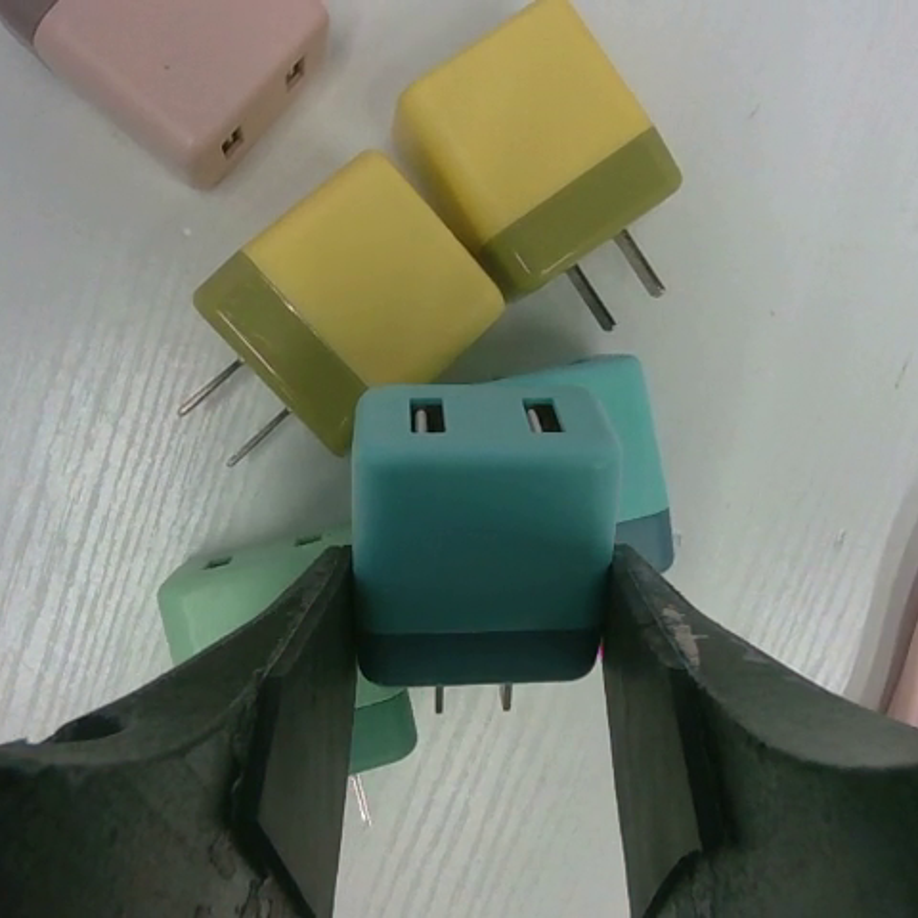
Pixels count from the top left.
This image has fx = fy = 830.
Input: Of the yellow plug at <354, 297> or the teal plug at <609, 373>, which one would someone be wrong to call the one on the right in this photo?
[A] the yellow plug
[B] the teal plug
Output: [A]
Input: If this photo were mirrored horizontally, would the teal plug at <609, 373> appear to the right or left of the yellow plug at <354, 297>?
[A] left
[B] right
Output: [A]
